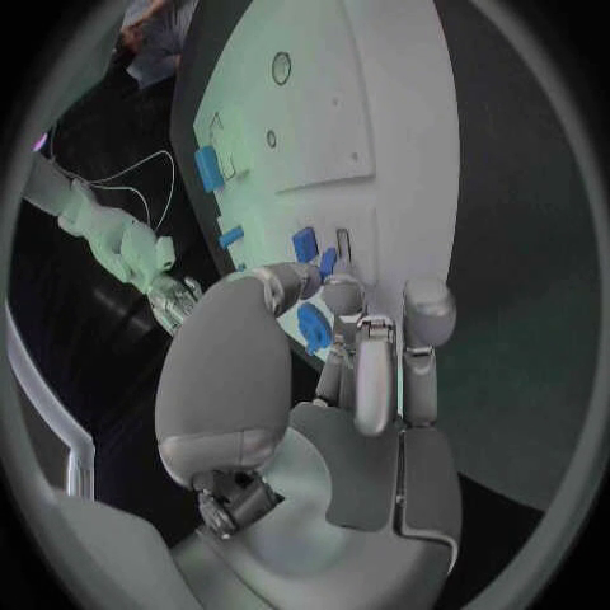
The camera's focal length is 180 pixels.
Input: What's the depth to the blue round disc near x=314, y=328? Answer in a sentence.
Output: It's 232mm away.
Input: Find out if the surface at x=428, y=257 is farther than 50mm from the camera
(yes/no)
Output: yes
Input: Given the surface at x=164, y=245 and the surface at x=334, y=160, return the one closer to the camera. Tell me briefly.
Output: Going with the surface at x=334, y=160.
